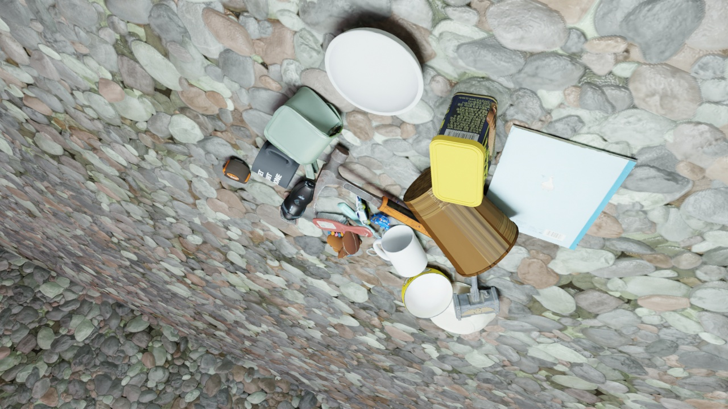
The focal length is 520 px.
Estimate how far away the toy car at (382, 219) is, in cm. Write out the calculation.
Edges: (370, 225), (389, 216)
Real size across the line of sight ≈ 4.5 cm
Apparent size = √((389 − 370)² + (225 − 216)²) = 21 px
Distance from the camera = focal length × real size ÷ apparent size = 520 × 4.5 ÷ 21 = 111.4 cm
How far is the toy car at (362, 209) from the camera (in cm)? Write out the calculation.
Edges: (360, 197), (362, 224)
Real size across the line of sight ≈ 5.6 cm
Apparent size = √((362 − 360)² + (224 − 197)²) = 27 px
Distance from the camera = focal length × real size ÷ apparent size = 520 × 5.6 ÷ 27 = 107.9 cm
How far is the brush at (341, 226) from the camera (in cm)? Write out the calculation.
Edges: (312, 221), (372, 231)
Real size across the line of sight ≈ 13.4 cm
Apparent size = √((372 − 312)² + (231 − 221)²) = 61 px
Distance from the camera = focal length × real size ÷ apparent size = 520 × 13.4 ÷ 61 = 114.2 cm
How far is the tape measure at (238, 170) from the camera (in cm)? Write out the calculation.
Edges: (223, 165), (250, 176)
Real size across the line of sight ≈ 6.5 cm
Apparent size = √((250 − 223)² + (176 − 165)²) = 29 px
Distance from the camera = focal length × real size ÷ apparent size = 520 × 6.5 ÷ 29 = 116.6 cm
